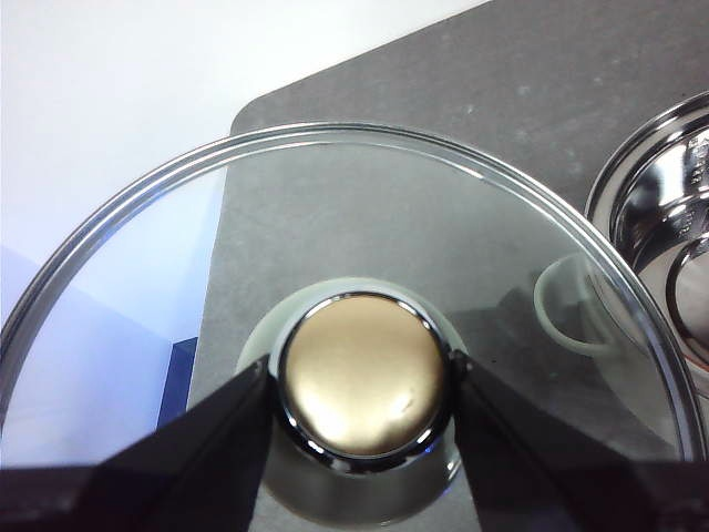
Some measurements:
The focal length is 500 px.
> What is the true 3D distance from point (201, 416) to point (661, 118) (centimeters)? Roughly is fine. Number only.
38
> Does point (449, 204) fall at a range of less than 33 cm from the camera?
no
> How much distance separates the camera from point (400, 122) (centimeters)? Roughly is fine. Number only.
68
